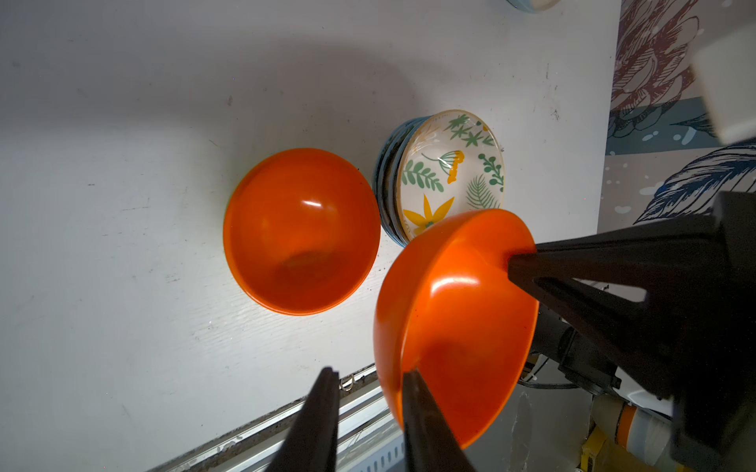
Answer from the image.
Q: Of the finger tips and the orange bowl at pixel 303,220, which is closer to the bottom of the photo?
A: The finger tips are nearer the bottom of the photo than the orange bowl at pixel 303,220.
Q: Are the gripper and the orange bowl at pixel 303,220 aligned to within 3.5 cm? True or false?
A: False
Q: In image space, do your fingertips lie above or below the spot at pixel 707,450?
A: The fingertips appear above the spot at pixel 707,450 in the picture.
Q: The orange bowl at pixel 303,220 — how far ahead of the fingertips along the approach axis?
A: 14.8 cm in the pointing direction.
